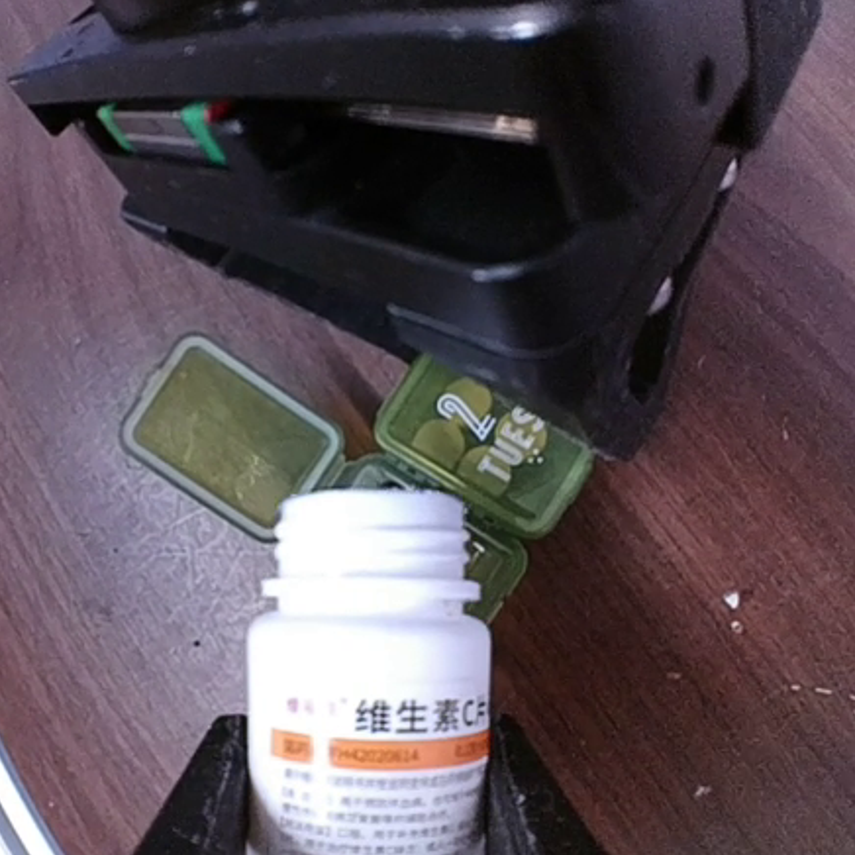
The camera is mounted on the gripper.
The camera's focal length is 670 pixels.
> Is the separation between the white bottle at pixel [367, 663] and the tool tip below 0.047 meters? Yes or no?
Yes
